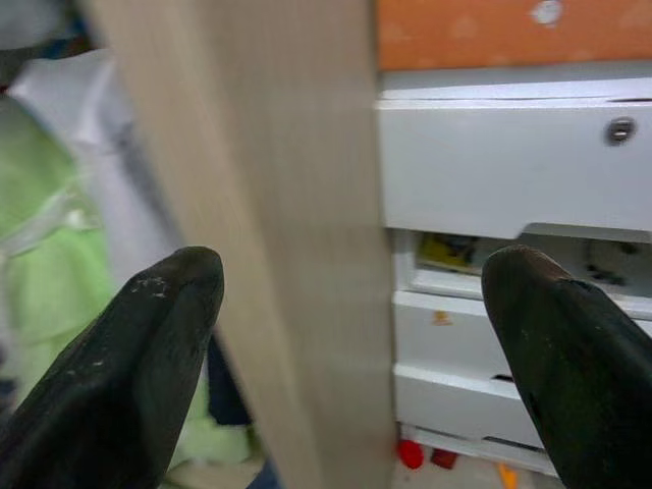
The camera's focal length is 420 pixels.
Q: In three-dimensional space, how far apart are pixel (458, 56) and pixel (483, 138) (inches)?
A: 2.9 inches.
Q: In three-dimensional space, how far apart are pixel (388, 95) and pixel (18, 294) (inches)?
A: 21.3 inches.
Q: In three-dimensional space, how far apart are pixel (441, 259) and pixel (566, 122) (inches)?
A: 10.3 inches.
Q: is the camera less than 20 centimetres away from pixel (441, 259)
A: No.
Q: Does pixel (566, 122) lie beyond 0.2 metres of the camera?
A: Yes.
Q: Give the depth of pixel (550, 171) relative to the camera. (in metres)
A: 0.381 metres.
